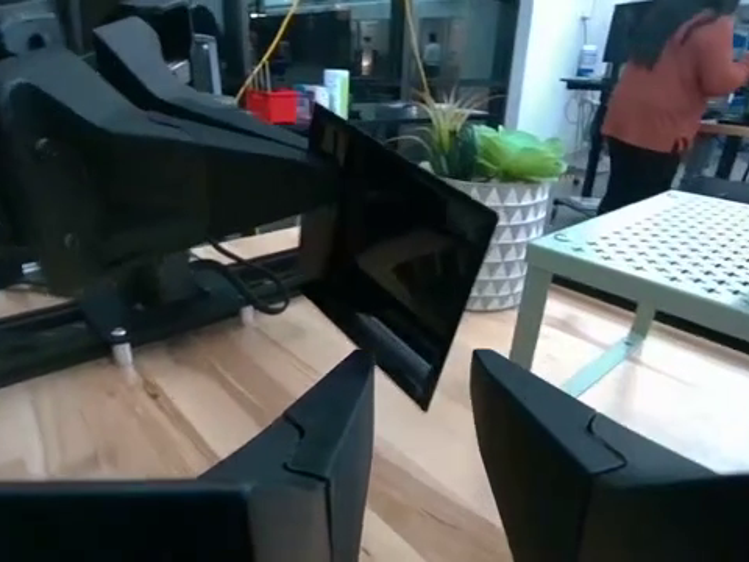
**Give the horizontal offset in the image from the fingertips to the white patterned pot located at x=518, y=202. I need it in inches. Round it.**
5 inches to the right, more or less.

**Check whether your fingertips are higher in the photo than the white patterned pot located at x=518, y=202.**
No.

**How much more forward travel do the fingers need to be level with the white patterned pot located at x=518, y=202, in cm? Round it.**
Approx. 35 centimetres.

